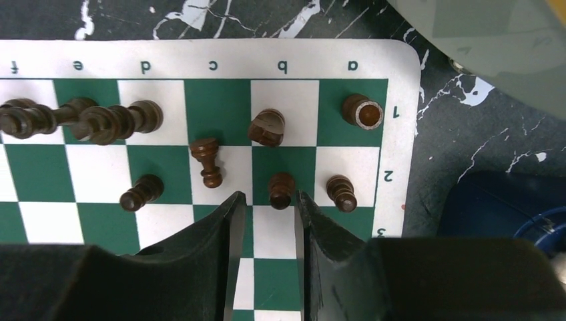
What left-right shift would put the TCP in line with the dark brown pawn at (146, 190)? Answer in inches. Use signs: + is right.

-2.7

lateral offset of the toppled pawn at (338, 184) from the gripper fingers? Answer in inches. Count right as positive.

+1.5

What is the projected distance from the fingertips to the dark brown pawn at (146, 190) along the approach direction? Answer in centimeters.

1.0

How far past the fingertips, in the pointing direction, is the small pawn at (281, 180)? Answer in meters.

0.015

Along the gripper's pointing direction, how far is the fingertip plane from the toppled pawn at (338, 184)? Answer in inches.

0.5

